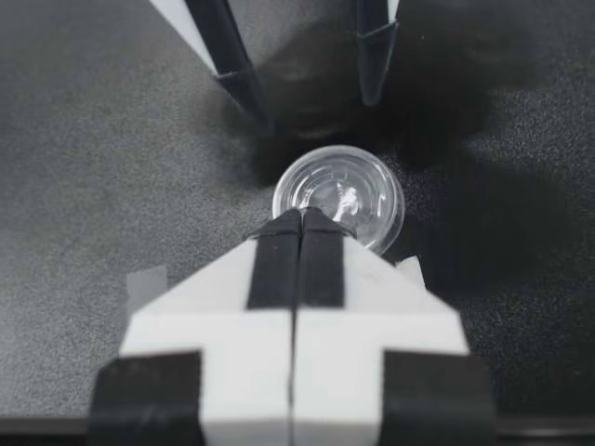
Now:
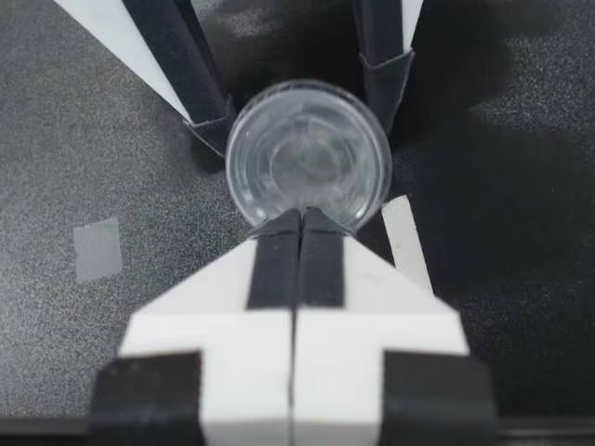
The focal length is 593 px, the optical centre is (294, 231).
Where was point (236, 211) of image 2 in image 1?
hidden
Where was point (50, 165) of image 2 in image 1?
[109, 219]
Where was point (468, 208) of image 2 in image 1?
[471, 269]
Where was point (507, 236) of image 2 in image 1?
[504, 294]
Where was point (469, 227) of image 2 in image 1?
[472, 285]
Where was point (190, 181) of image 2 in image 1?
[231, 237]
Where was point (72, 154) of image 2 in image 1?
[129, 210]
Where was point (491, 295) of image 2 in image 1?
[490, 344]
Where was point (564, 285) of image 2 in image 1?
[553, 337]
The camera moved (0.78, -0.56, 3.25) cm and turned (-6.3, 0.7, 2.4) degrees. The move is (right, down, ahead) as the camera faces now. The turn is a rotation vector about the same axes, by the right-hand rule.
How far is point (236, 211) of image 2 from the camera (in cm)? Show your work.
Same point in image 1: hidden, so can't triangulate
Depth ≈ 20.5 cm
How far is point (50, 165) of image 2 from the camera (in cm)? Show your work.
Same point in image 1: (109, 219)
Lens distortion: small
With the camera's turn undone = (109, 219) rotated by (6.3, -0.7, -2.4) degrees = (98, 161)
Shift in x = 98 - 50 = 48 px
Pixels from centre = 98 - 294 = -196 px
Depth = (focal length * move right - pixels from centre * move ahead) / shift = (593 * 0.78 - (-196) * 3.25) / 48 = (462.54 - (-637)) / 48 = 1099.54 / 48 = 22.9 cm
